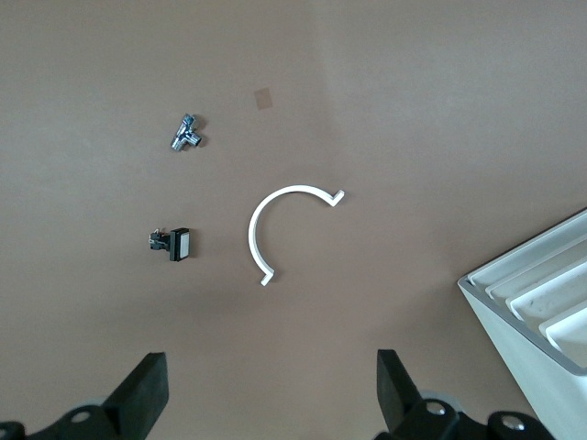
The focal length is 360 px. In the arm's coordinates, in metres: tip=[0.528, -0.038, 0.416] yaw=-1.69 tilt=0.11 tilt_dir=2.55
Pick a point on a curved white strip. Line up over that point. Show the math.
Curved white strip: pixel (298, 188)
Where the gripper would land: (302, 215)
Error right in the image: about -0.005 m
Error up in the image: about 0.044 m
Image right, in the arm's axes = (cos(yaw), sin(yaw)) = (cos(-1.69), sin(-1.69)) = (-0.119, -0.993)
Image up, in the arm's axes = (-sin(yaw), cos(yaw)) = (0.993, -0.119)
Move = error right * image right + error up * image up = -0.005 * (-0.119, -0.993) + 0.044 * (0.993, -0.119) = (0.044, 0.000) m
New position = tip + move = (0.528, -0.038) + (0.044, 0.000) = (0.572, -0.038) m
Length of the move = sqrt(0.044^2 + 0.000^2) = 0.044 m
Lined up before the move (within 0.02 m)? 0.044 >= 0.02, so no
